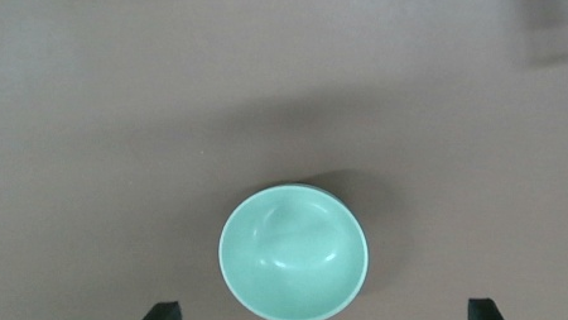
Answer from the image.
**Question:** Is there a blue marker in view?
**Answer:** No.

